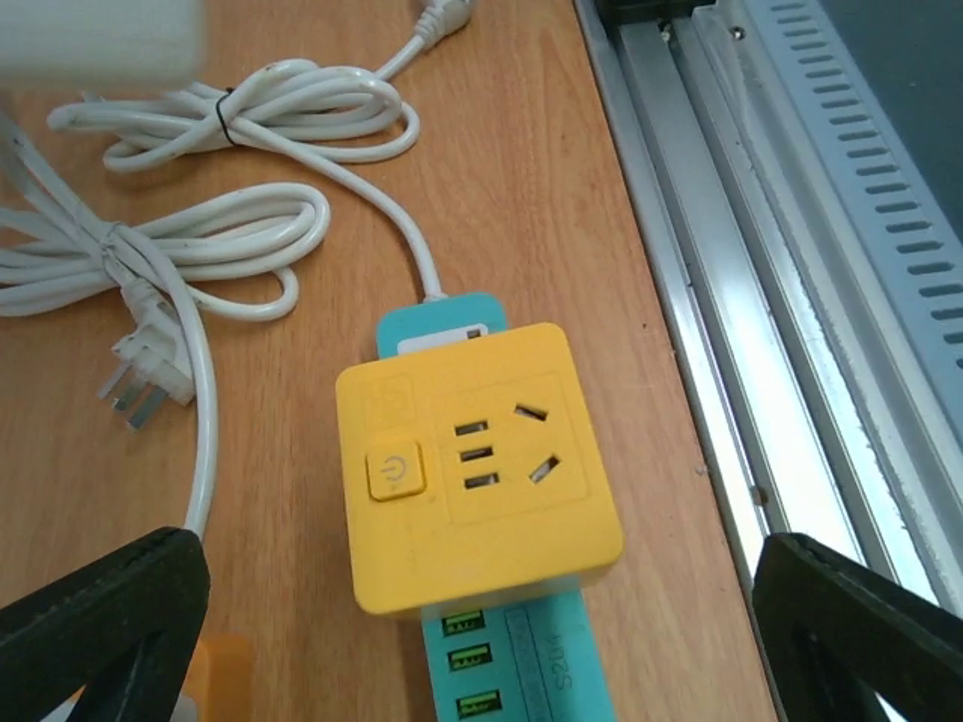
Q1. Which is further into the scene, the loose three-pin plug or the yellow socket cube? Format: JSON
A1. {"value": "loose three-pin plug"}

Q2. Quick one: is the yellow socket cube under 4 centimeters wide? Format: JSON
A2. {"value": false}

